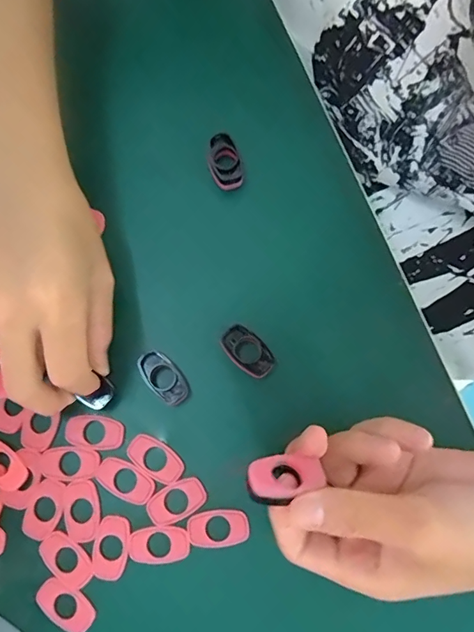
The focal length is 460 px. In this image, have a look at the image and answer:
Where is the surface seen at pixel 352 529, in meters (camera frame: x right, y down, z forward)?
(0.046, 0.087, 0.178)

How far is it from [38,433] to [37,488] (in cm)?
3.0

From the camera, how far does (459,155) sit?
1.056 ft

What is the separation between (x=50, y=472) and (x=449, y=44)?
0.32m

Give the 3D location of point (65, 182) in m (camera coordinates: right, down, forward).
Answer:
(-0.087, -0.066, 0.230)

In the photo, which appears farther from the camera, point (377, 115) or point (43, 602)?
point (377, 115)

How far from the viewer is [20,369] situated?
20.4cm

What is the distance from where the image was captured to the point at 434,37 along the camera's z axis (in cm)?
28.2

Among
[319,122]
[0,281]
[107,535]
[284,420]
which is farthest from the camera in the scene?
[319,122]

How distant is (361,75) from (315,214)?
8.8 cm

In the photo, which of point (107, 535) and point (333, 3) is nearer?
point (107, 535)

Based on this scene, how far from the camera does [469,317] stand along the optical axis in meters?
0.35

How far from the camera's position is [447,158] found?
1.067 feet

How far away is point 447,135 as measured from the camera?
0.32 metres

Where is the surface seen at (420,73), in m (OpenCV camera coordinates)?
(0.107, -0.141, 0.299)

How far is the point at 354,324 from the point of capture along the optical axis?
28.4 cm

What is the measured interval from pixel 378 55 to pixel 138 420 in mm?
257

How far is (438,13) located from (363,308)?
0.519 ft

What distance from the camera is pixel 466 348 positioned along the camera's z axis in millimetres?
347

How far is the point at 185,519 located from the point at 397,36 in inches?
11.63

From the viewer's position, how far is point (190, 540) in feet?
0.75

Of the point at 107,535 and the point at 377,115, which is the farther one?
the point at 377,115

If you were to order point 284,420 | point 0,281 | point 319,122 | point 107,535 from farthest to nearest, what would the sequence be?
point 319,122 > point 284,420 > point 107,535 > point 0,281
